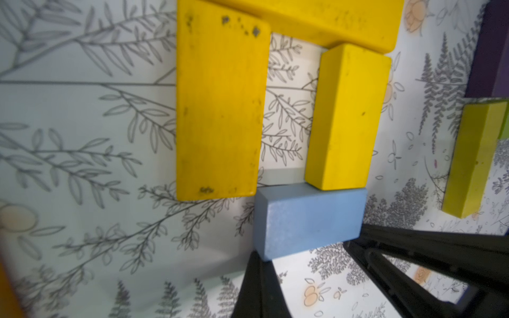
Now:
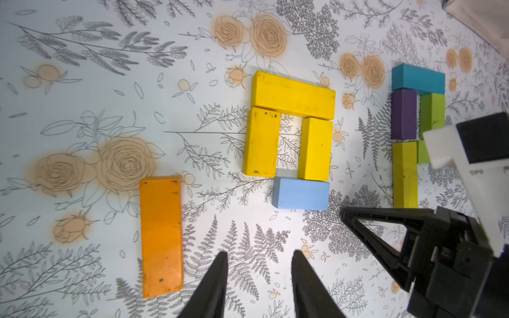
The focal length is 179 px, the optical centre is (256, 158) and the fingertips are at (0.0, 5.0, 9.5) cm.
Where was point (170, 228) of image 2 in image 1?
out of view
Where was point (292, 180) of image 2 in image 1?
[296, 199]
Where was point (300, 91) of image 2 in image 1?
out of view
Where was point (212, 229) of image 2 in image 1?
[119, 309]
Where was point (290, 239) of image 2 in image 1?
[286, 285]
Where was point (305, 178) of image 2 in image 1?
[322, 187]
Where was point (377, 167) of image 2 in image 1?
[434, 147]
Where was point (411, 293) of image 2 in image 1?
out of view
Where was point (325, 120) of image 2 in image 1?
[378, 52]
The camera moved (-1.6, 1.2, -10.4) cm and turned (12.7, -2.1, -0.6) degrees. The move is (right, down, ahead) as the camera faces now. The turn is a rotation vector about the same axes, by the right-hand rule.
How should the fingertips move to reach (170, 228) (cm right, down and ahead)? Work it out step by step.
Same point in image 1: out of view, so can't triangulate
Estimated depth: about 14.3 cm
Right of the camera: about -6.9 cm
Down from the camera: about 5.3 cm
Offset = (right, down, depth) - fingertips = (-6.9, 5.3, 14.3) - (0.0, 5.0, 9.5) = (-6.9, 0.3, 4.8) cm
Would the fingertips close on that exact spot? no
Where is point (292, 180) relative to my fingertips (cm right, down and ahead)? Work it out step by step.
Same point in image 1: (296, 199)
Lens distortion: small
Without the rotation = (296, 199) rotated by (-12.7, 2.1, 0.6) degrees = (306, 245)
Parallax in y = 245 - 180 = 65 px
Pixels from centre = 245 - 158 = 87 px
Depth = (focal length * move down - pixels from centre * move ahead) / parallax = (179 * 1.2 - 87 * (-10.4)) / 65 = (214.8 - (-904.8)) / 65 = 1119.6 / 65 = 17.2 cm
Right of the camera = (x - centre x) * depth / focal length = (292 - 256) * 17.2 / 179 = 3.5 cm
Down from the camera = (y - centre y) * depth / focal length = (180 - 158) * 17.2 / 179 = 2.1 cm
Offset = (right, down, depth) - fingertips = (3.5, 2.1, 17.2) - (0.0, 5.0, 9.5) = (3.5, -2.9, 7.7) cm
Would the fingertips close on that exact spot? no
